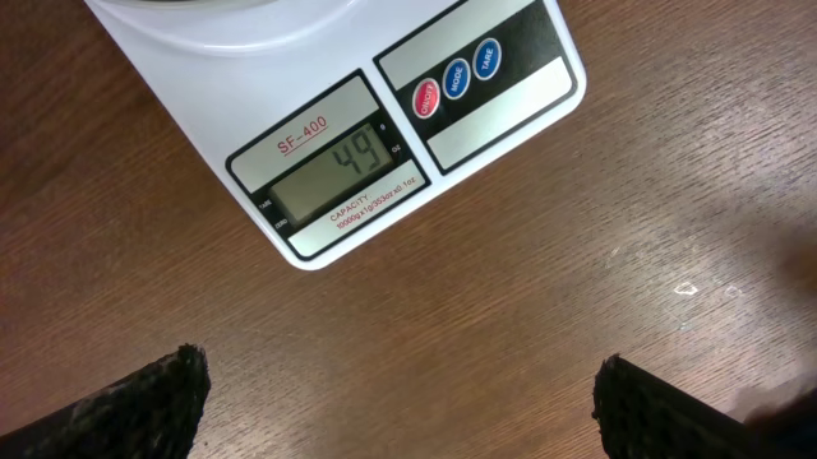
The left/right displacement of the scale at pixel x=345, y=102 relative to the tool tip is 0.025 m to the left.
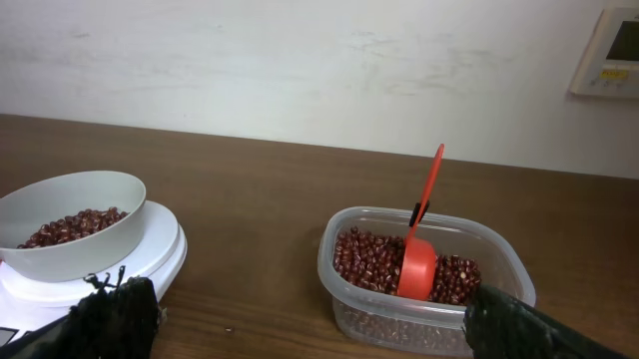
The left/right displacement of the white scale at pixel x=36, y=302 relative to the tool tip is 0.224 m to the left.
